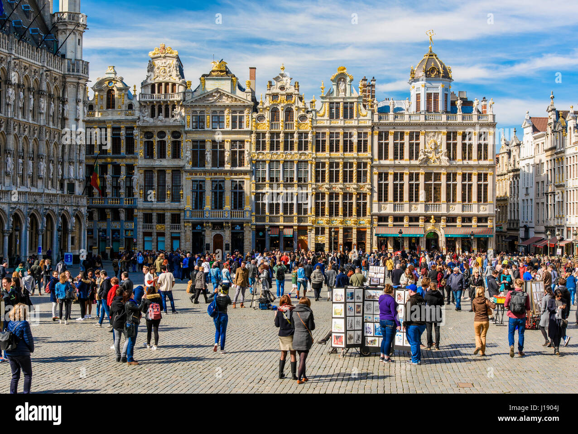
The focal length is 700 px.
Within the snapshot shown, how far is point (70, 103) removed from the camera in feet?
173

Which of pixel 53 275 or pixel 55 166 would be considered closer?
pixel 53 275

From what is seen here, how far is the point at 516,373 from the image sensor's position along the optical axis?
44.7 ft

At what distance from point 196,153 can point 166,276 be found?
37.0 m

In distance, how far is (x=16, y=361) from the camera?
35.7ft

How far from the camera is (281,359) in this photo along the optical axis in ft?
42.8

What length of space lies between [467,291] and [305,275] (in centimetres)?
966

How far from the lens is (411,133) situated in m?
57.4

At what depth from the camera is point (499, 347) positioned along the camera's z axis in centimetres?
1676

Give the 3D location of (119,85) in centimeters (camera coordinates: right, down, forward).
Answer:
(-1410, -1099, 5806)

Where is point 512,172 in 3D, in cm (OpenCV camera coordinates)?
(2408, -482, 7500)

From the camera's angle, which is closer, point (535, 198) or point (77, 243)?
point (77, 243)

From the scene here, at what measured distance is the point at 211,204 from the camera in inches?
2264

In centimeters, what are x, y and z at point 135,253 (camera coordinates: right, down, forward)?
(-1037, 248, 4710)

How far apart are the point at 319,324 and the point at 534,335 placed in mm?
5939

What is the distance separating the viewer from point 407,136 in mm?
57244

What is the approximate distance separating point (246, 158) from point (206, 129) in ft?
13.2

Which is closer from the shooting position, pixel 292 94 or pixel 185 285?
pixel 185 285

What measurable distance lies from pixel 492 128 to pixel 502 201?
24.6 meters

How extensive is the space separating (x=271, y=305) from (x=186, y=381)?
12131 millimetres

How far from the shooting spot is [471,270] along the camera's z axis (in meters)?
31.3
